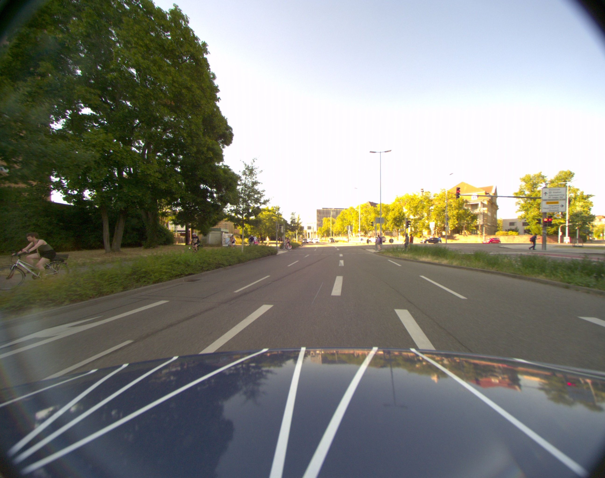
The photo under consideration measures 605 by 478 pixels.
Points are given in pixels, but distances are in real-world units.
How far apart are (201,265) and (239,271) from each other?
1.91 m

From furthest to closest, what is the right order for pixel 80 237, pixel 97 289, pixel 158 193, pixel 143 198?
pixel 80 237
pixel 158 193
pixel 143 198
pixel 97 289

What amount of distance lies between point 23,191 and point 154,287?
13.5 ft

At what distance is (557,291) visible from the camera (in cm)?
583

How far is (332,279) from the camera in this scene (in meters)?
8.80

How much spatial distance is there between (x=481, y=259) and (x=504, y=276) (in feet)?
11.6

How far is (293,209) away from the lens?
34.0 meters

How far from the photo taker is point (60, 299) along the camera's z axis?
510cm

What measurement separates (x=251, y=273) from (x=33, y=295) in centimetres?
678

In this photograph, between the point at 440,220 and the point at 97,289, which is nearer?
the point at 97,289

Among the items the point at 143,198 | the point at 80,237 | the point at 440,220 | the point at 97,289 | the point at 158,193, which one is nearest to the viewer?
the point at 97,289

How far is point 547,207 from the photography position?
20.5m

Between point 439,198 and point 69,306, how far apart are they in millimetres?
86520

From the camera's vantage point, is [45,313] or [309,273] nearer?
[45,313]

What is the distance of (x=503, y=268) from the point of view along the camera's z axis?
960cm

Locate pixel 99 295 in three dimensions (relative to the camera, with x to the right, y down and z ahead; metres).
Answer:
(-5.62, 1.50, 5.84)

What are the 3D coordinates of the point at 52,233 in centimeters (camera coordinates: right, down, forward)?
(-2116, -68, 1791)

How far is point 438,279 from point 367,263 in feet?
17.8

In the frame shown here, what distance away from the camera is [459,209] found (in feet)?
248

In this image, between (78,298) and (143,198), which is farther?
(143,198)

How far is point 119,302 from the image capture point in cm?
602

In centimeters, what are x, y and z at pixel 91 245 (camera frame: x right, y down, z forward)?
(-2057, 39, 2056)

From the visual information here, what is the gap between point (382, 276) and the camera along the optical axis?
29.8 feet
